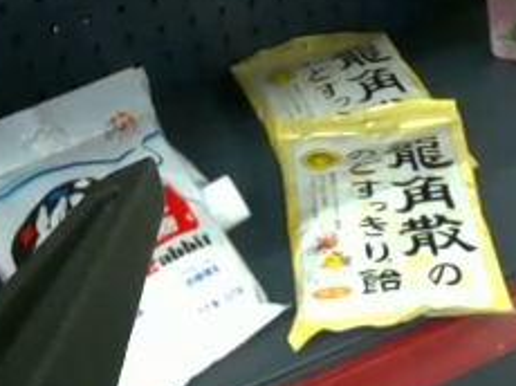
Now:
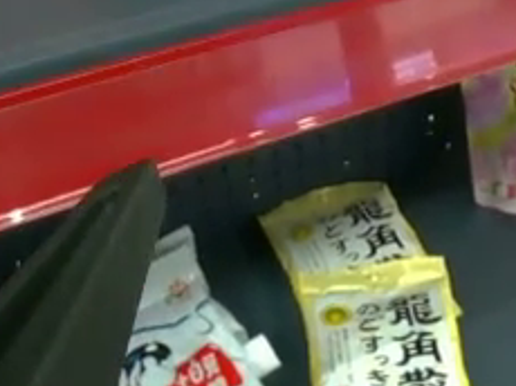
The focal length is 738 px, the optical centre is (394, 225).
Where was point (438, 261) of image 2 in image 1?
[449, 105]
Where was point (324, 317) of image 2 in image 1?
[306, 162]
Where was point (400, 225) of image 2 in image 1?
[401, 69]
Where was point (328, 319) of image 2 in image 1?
[311, 164]
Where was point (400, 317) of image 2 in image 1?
[402, 161]
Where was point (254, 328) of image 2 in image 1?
[217, 172]
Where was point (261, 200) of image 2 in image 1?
[233, 49]
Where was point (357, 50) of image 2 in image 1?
out of view
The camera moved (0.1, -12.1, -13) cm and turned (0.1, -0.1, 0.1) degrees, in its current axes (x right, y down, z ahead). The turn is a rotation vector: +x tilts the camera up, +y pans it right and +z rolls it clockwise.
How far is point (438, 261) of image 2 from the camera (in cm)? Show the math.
Match in image 1: (449, 105)
Lens distortion: small
With the camera's turn undone = (449, 105) rotated by (-0.1, 0.1, -0.1) degrees = (450, 106)
Shift in y = 106 - 261 = -155 px
Pixels from centre = 106 - 225 = -119 px
Depth = (focal length · move down - pixels from centre · move ahead) / shift = (738 · (-12.1) - (-119) · (-13)) / (-155) = (-8929.8 - 1547) / (-155) = -10476.8 / (-155) = 67.6 cm
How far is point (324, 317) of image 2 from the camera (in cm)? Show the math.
Match in image 1: (306, 162)
Lens distortion: small
With the camera's turn undone = (306, 162) rotated by (-0.1, 0.1, -0.1) degrees = (307, 163)
Shift in y = 163 - 317 = -154 px
Pixels from centre = 163 - 225 = -62 px
Depth = (focal length · move down - pixels from centre · move ahead) / shift = (738 · (-12.1) - (-62) · (-13)) / (-154) = (-8929.8 - 806) / (-154) = -9735.8 / (-154) = 63.2 cm
